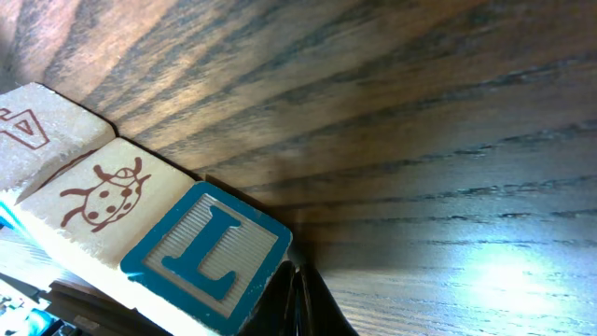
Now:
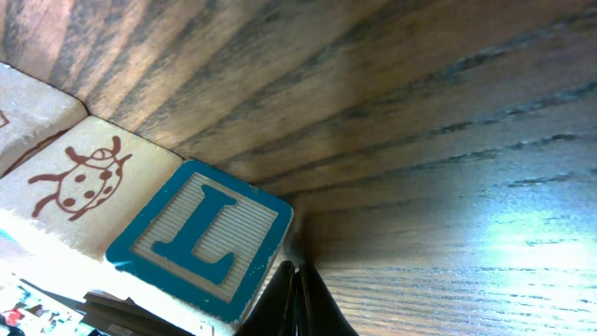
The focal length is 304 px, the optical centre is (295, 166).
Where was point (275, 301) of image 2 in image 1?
on the gripper
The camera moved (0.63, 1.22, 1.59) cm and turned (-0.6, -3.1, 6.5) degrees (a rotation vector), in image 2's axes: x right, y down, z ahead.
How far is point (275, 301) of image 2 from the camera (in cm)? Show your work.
In image 1: it moves with the camera, so can't triangulate
Depth by eye ≈ 6.7 cm
